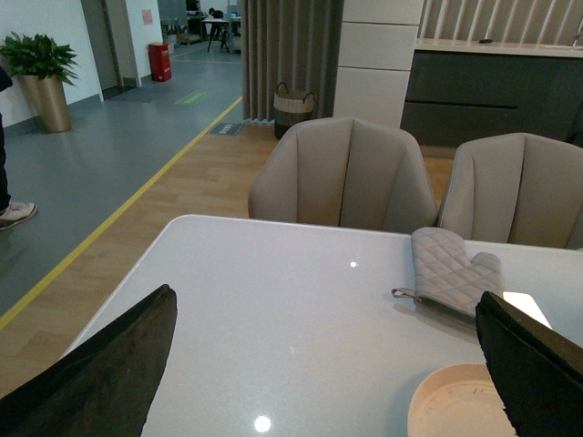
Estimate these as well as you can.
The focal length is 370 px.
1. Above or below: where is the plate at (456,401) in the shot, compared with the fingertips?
In the shot, the plate at (456,401) is below the fingertips.
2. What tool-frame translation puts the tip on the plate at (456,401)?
197mm to the right, 346mm down and 200mm forward to get there.
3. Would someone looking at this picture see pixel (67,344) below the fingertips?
Yes.
